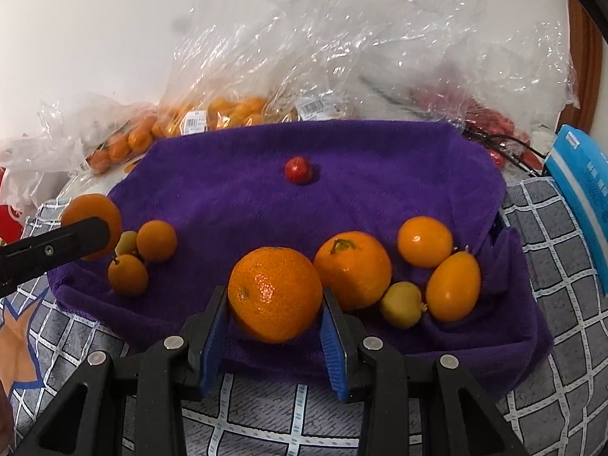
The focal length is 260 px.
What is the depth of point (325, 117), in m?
0.251
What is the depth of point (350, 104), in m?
0.232
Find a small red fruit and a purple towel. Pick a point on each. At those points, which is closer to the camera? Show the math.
Small red fruit: pixel (297, 168), depth ≈ 21.4 cm
Purple towel: pixel (222, 188), depth ≈ 24.5 cm
Depths: 21.4 < 24.5
Closer: small red fruit
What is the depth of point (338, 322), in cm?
8.8
